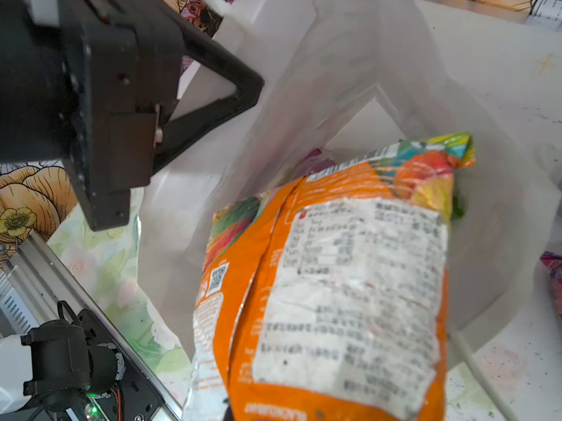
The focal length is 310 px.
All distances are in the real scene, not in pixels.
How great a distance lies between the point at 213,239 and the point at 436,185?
7.9 cm

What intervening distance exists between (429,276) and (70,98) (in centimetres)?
12.0

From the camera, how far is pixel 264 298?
8.5cm

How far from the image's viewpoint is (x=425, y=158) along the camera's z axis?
99 millimetres

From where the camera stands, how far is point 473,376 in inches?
13.71

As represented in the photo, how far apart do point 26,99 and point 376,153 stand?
112 millimetres

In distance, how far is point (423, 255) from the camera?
8.5 centimetres

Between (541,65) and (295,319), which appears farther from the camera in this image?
(541,65)

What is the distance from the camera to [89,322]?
44.0 centimetres

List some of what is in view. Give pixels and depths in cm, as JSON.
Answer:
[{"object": "large orange snack packet", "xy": [337, 297], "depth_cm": 7.9}]

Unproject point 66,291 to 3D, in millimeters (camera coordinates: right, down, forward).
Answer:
(-371, 130, 480)

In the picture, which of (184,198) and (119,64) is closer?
(119,64)

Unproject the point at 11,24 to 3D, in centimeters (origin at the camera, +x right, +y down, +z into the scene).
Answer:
(-8.0, -5.2, 8.9)

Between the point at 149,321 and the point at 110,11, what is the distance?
43.5 cm

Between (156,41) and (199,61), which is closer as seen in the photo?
(156,41)

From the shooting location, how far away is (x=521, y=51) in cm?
51.1

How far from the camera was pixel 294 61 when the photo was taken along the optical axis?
18.4 centimetres

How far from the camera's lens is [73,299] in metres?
0.471
